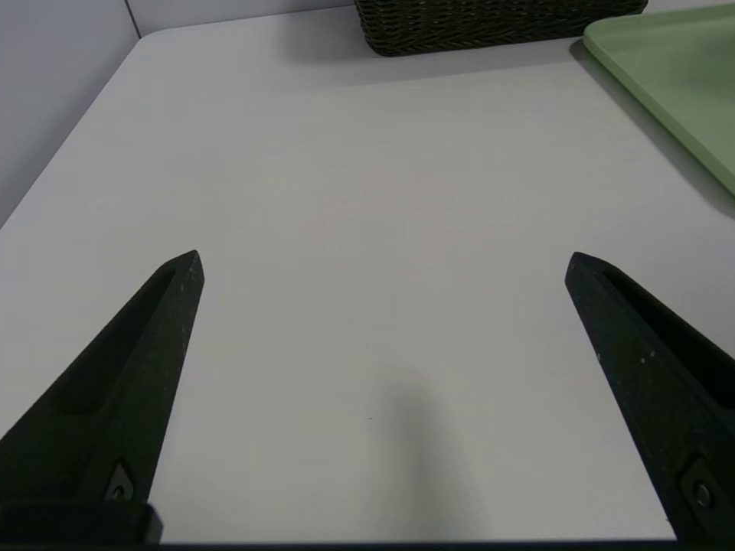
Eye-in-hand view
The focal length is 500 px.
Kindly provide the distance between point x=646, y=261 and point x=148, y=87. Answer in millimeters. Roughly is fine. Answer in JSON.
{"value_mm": 422}
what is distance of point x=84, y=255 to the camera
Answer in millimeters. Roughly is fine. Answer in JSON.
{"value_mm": 278}
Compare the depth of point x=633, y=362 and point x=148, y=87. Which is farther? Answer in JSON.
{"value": "point x=148, y=87"}
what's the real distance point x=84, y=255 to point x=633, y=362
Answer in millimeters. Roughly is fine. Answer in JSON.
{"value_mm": 283}
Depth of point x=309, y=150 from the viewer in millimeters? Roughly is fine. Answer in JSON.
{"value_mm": 338}
